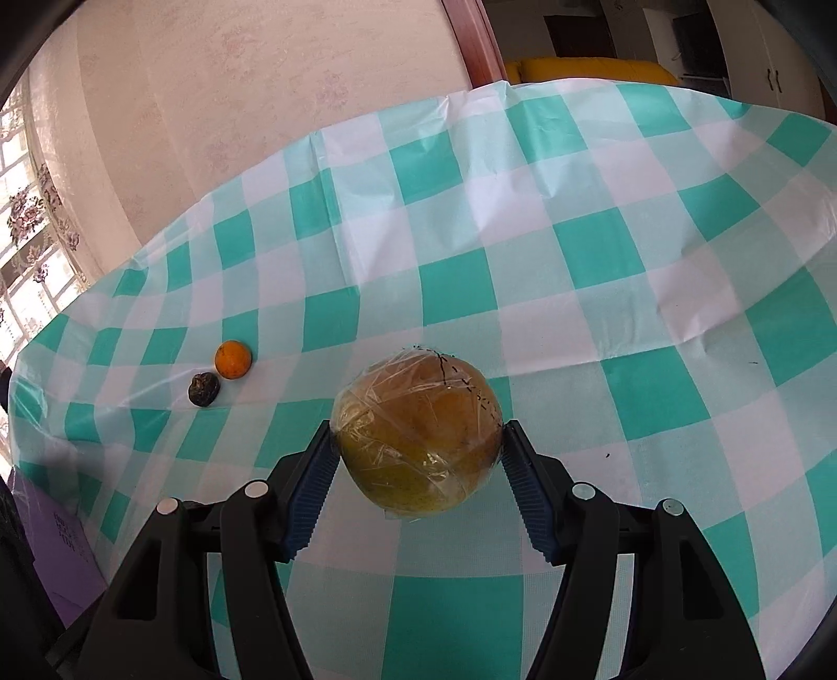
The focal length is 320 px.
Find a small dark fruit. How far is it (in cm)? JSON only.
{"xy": [204, 386], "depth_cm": 26.0}
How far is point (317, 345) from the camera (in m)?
0.272
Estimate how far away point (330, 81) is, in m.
0.476
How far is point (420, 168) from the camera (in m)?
0.249
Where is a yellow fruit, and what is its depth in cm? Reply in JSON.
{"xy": [417, 426], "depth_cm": 10.2}
